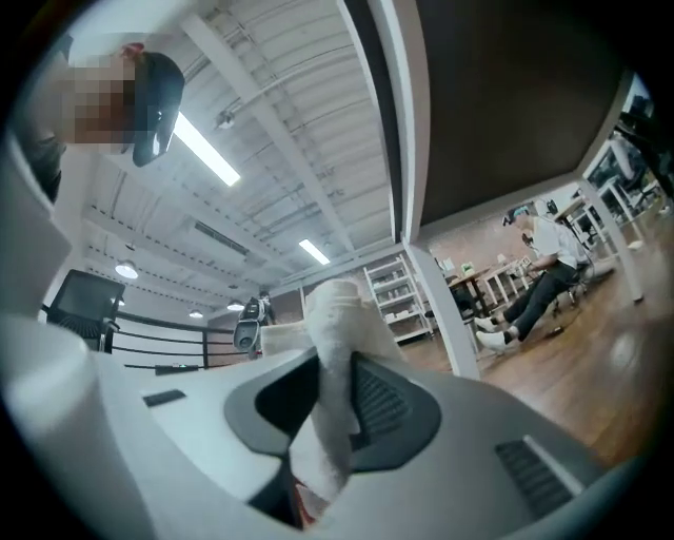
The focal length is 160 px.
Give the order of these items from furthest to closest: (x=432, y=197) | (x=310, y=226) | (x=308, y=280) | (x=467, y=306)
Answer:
(x=308, y=280) → (x=310, y=226) → (x=467, y=306) → (x=432, y=197)

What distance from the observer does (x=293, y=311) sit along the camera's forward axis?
15.385 feet

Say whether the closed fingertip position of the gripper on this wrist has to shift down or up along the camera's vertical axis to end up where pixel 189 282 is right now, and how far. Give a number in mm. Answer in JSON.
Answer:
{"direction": "down", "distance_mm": 424}

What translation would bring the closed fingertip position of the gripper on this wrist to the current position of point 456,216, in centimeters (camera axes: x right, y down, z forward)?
(38.4, -21.3, 30.9)

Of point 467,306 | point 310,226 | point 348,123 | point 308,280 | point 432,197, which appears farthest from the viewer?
point 308,280

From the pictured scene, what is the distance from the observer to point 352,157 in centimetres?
226.0

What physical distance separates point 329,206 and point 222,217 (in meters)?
2.041

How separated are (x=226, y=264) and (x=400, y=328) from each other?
193.35 inches

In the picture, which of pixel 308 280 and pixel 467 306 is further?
pixel 308 280

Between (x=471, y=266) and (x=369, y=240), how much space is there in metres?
3.115

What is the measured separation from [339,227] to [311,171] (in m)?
1.388

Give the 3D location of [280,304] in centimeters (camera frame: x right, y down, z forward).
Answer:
(-182.2, 119.6, 495.0)

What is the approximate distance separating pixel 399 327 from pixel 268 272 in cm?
415.9

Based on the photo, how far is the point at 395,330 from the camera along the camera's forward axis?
11.910 ft

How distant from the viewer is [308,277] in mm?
4951

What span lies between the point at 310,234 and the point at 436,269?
3629 mm

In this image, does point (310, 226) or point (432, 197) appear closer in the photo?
point (432, 197)

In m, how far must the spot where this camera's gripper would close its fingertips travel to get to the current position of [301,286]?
4.959

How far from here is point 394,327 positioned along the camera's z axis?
12.018 ft

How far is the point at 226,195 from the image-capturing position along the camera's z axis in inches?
88.66

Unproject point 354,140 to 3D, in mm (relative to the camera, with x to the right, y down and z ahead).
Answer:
(270, -1910, 2007)

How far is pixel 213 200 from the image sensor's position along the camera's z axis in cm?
223.5

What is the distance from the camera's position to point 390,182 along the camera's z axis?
281 millimetres

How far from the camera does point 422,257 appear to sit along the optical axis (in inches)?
15.86

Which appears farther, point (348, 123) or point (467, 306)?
point (467, 306)

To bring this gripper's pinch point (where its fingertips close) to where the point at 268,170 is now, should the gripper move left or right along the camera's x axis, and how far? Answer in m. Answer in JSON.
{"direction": "left", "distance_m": 1.048}

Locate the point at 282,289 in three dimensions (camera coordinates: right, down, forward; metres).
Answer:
(-1.788, 0.727, 5.102)
